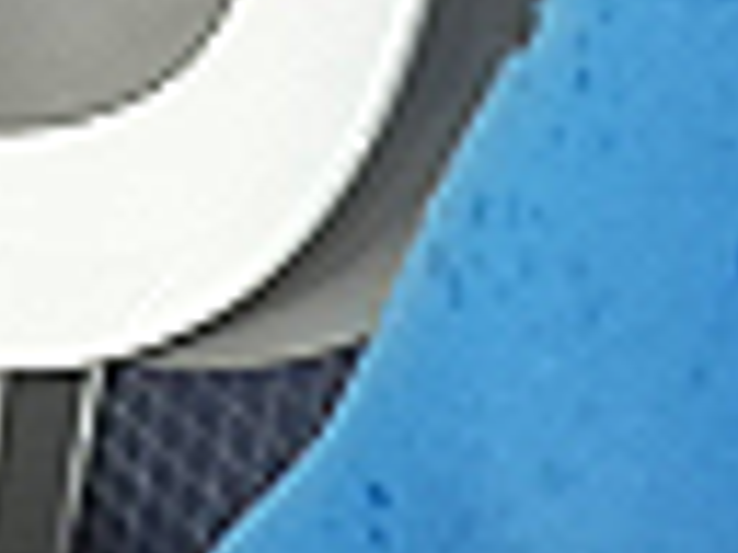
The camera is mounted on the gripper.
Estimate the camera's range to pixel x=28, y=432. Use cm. 116.7 cm
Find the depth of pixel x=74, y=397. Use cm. 116.0 cm
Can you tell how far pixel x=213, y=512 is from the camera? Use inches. 40.2 in
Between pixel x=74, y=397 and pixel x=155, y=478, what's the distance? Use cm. 14.2 cm
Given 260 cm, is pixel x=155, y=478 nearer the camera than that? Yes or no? yes
